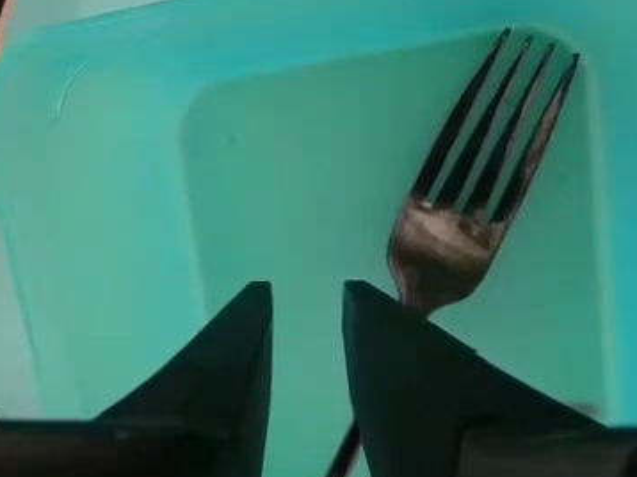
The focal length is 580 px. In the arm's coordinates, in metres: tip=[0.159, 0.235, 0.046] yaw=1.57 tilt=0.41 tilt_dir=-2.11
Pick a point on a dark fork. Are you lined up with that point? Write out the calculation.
Dark fork: at (449, 232)
Spot straight below the gripper: (358, 244)
Gap right in the image ≈ 0.025 m
Gap up in the image ≈ 0.006 m
Image right, in the arm's axes = (cos(yaw), sin(yaw)) = (cos(1.57), sin(1.57)) = (0.001, 1.000)
Image up, in the arm's axes = (-sin(yaw), cos(yaw)) = (-1.000, 0.001)
Move = gap right × image right + gap up × image up = 0.025 × (0.001, 1.000) + 0.006 × (-1.000, 0.001) = (-0.006, 0.025) m
Goal = tip + move = (0.159, 0.235) + (-0.006, 0.025) = (0.153, 0.260) m
Distance to move = √((-0.006)² + 0.025²) = 0.026 m
Lined up (within 0.02 m)? 0.026 ≥ 0.02, so no
